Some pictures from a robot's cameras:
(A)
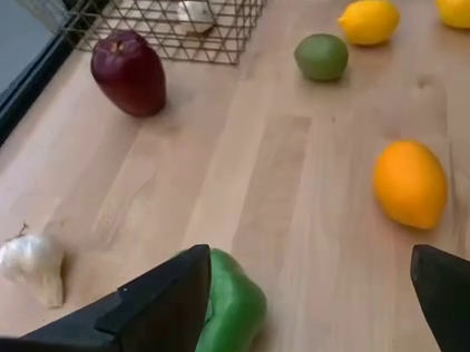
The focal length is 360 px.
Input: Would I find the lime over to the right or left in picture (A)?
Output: right
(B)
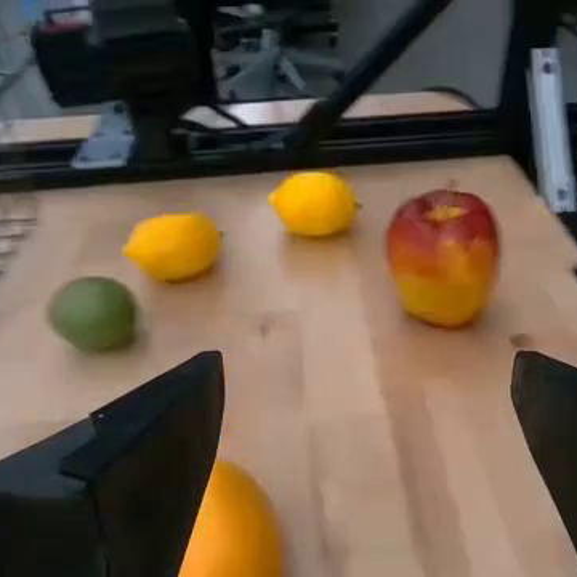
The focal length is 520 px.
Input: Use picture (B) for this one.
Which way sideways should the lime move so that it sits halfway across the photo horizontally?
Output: right
